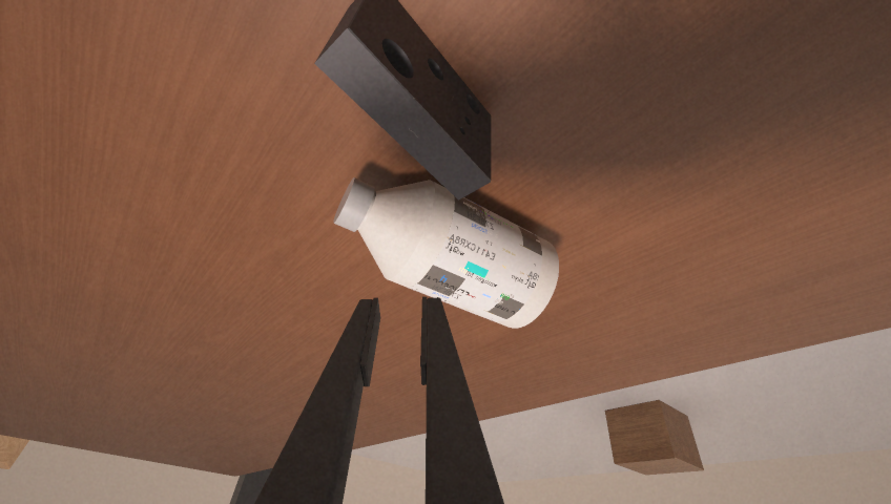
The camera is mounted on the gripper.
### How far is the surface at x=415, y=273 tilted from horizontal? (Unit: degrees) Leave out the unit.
7

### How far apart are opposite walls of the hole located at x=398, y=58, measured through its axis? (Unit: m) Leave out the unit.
0.017

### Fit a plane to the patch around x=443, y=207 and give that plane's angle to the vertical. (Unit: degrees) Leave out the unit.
6

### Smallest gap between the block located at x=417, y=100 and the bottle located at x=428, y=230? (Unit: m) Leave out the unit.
0.024

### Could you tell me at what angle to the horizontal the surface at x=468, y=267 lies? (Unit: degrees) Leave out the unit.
38

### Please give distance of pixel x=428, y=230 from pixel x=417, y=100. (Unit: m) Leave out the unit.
0.078

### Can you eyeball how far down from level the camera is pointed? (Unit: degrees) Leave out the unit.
39

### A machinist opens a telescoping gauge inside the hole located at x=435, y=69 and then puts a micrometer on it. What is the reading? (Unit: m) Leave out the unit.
0.011

